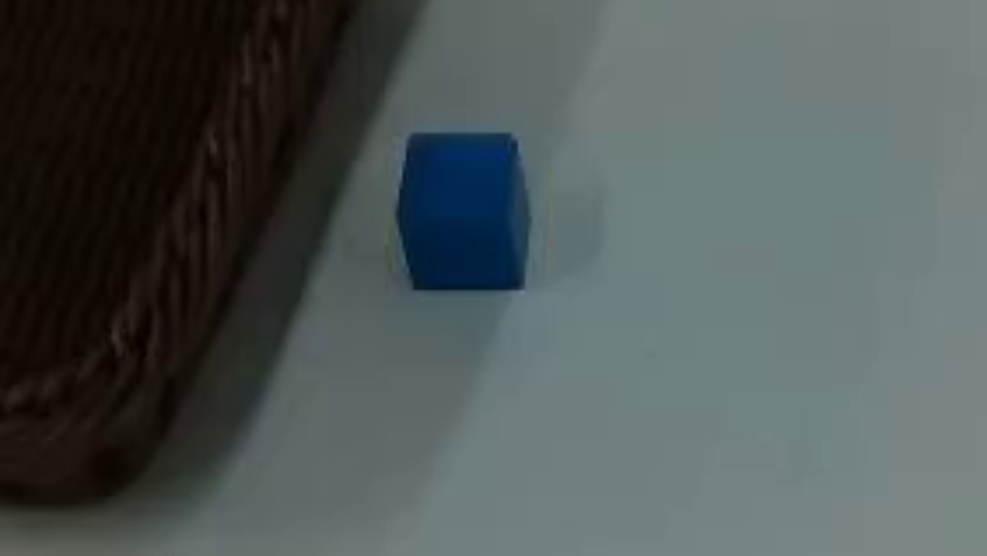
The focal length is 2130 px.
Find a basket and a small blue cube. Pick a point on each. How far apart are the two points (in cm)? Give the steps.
Basket: pixel (285, 92), depth ~ 52.7 cm
Small blue cube: pixel (467, 211), depth ~ 52.7 cm
Gap across the image ~ 5.3 cm
Depth gap = 52.7 - 52.7 = 0.0 cm
Straight-line distance = sqrt(gap across the image**2 + depth gap**2) = sqrt(5.3**2 + 0.0**2) = 5.3 cm
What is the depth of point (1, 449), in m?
0.453
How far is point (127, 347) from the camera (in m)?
0.470
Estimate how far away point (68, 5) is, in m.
0.615
